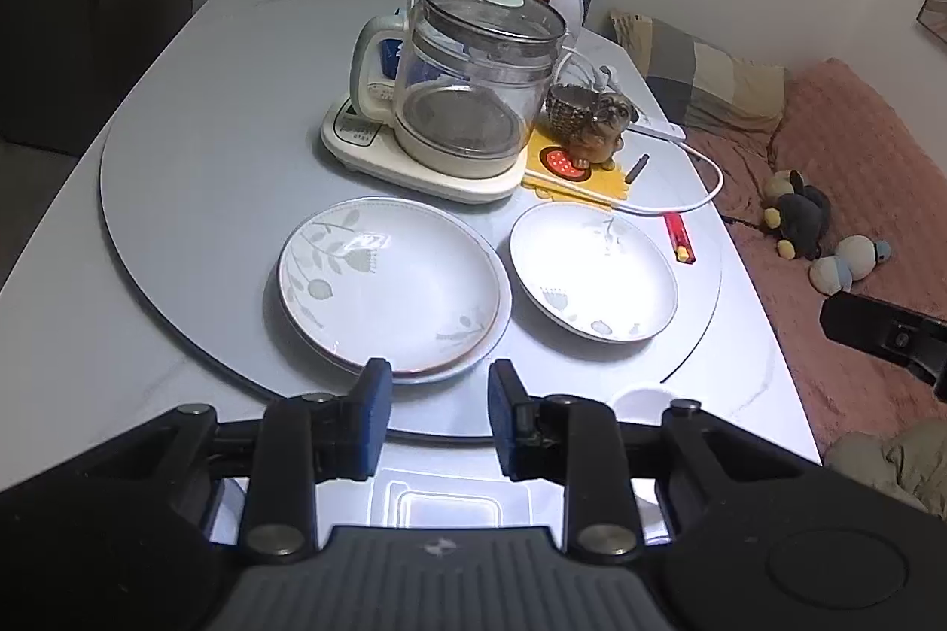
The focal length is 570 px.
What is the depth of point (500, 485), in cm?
41.9
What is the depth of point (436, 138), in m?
0.572
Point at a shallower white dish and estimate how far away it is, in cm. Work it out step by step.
Position in the image: (595, 271)
Edges: (518, 220), (668, 324)
Span in the image = √((668 − 518)² + (324 − 220)²) = 183 px
True span ≈ 18.5 cm
Distance from the camera = focal length × true span / span in the image = 570 × 18.5 / 183 = 57.6 cm
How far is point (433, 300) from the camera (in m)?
0.484
